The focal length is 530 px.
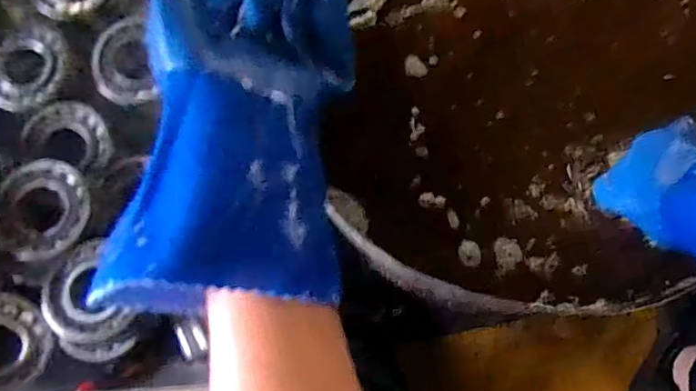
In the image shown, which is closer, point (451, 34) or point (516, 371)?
point (451, 34)

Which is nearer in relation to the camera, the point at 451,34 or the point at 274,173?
the point at 274,173

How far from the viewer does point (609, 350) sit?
744 millimetres

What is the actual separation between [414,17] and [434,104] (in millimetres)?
90

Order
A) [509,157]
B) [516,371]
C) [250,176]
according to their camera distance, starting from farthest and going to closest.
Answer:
[516,371] > [509,157] > [250,176]

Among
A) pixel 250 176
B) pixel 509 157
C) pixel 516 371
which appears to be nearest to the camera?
pixel 250 176

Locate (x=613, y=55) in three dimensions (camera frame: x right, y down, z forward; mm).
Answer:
(277, -145, 535)

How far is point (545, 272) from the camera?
46.6 centimetres

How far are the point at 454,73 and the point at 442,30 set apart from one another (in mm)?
45

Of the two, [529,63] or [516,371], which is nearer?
[529,63]

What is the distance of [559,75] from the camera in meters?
0.534

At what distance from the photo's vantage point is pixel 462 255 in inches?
19.02

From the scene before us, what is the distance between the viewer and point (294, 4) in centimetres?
33.0

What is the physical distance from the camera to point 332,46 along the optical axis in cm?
33.2

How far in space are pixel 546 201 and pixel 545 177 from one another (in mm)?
26

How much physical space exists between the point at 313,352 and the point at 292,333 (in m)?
0.015

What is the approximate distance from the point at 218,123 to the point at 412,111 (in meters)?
0.289

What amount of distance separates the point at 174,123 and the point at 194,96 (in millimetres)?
17

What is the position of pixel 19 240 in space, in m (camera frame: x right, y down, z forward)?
(-0.373, 0.054, 0.654)

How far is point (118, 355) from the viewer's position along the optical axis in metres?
0.665

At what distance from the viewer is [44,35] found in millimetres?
752

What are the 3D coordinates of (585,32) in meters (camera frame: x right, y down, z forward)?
(0.248, -0.169, 0.540)

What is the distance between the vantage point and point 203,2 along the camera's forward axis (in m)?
0.306
